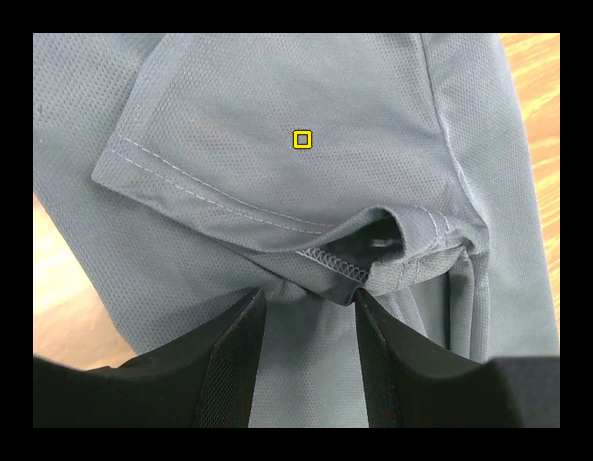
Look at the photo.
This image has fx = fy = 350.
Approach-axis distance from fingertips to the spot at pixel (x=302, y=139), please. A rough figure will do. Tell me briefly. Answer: 2 inches ahead.
